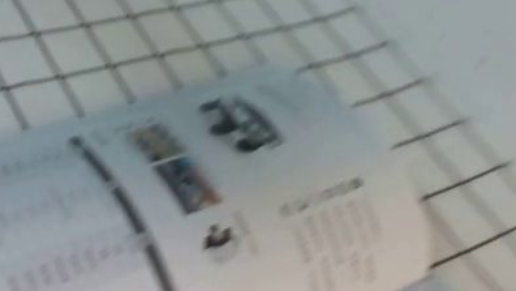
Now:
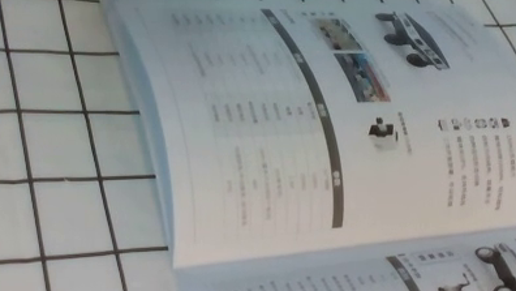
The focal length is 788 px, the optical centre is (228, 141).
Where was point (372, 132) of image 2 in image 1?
[207, 245]
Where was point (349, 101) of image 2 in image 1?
[175, 217]
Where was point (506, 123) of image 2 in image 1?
[357, 183]
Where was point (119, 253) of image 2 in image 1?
out of view
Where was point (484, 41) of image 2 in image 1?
[318, 98]
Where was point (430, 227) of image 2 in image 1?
out of view
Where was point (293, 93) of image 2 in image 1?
[106, 230]
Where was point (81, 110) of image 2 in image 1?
out of view
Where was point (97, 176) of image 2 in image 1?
out of view
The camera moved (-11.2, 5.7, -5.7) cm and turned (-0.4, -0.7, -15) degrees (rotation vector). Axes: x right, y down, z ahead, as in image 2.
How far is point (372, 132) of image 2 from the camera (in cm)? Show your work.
In image 1: (207, 245)
Lens distortion: small
With the camera's turn undone = (207, 245) rotated by (0.4, 0.7, 15) degrees = (191, 232)
Shift in x = 191 − 372 = -181 px
Pixels from centre = 191 − 228 = -37 px
Depth = (focal length × move right − pixels from centre × move ahead) ÷ shift = (788 × (-11.2) − (-37) × (-5.7)) ÷ (-181) = (-8825.6 − 210.9) ÷ (-181) = -9036.5 ÷ (-181) = 49.9 cm
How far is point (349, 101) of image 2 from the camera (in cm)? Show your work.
In image 1: (175, 217)
Lens distortion: small
With the camera's turn undone = (175, 217) rotated by (0.4, 0.7, 15) degrees = (167, 196)
Shift in x = 167 − 349 = -182 px
Pixels from centre = 167 − 228 = -61 px
Depth = (focal length × move right − pixels from centre × move ahead) ÷ shift = (788 × (-11.2) − (-61) × (-5.7)) ÷ (-182) = (-8825.6 − 347.7) ÷ (-182) = -9173.3 ÷ (-182) = 50.4 cm
